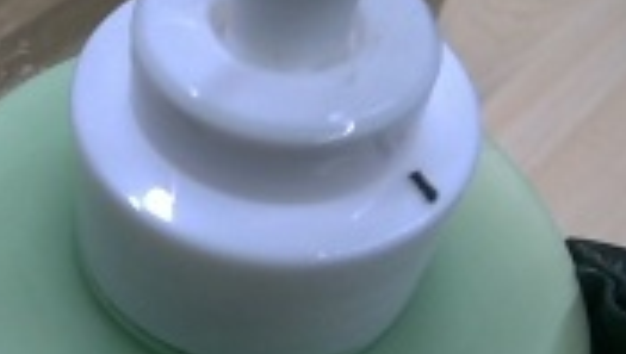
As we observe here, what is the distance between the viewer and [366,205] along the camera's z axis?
6.4 centimetres

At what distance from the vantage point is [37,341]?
7.4cm

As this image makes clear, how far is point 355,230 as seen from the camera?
0.06 m

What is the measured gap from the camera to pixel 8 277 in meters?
0.08

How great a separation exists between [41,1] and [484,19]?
0.21 metres

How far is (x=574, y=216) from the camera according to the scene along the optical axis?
0.34 metres

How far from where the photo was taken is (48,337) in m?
0.07

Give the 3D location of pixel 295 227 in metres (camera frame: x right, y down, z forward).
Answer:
(-0.002, 0.004, 0.062)

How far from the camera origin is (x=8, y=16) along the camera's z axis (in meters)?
0.34

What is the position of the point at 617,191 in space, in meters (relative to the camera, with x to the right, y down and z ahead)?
(0.123, 0.007, 0.350)

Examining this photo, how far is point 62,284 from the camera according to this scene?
0.08 m

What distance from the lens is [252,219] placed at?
0.06 meters

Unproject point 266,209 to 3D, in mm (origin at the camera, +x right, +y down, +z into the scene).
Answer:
(-4, 3, 62)

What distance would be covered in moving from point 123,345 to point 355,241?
0.091 feet
